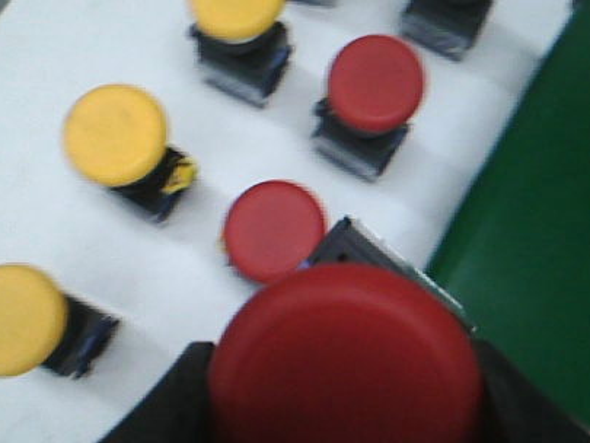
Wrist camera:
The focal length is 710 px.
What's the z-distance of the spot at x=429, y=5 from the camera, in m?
0.316 metres
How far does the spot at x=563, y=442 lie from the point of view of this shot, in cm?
8.6 centimetres
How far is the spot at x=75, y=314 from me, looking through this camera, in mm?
286 millimetres
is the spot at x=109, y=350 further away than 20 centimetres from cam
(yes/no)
yes
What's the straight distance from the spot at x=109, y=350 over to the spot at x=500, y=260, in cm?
17.5 centimetres
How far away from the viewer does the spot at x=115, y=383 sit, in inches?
12.6 inches
